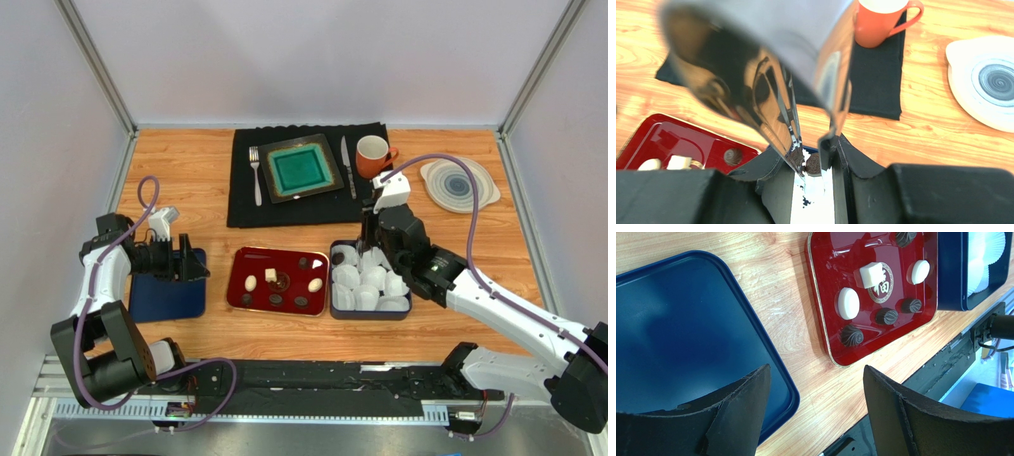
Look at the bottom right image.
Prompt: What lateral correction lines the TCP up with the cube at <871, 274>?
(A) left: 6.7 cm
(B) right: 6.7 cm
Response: B

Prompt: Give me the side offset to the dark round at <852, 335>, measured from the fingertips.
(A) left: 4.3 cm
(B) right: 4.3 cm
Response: B

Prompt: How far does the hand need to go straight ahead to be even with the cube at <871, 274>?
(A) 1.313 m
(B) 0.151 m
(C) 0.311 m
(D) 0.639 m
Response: B

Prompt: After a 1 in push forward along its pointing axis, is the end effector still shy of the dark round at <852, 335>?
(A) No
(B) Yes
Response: B

